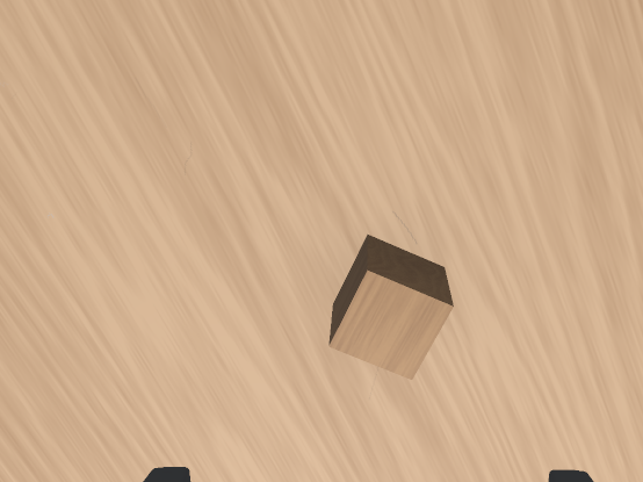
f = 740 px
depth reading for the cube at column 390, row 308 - 18.7 cm
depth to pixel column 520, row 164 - 19.6 cm
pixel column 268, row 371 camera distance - 22.5 cm
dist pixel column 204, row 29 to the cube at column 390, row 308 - 8.5 cm
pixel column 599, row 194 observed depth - 19.8 cm
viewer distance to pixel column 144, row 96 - 19.5 cm
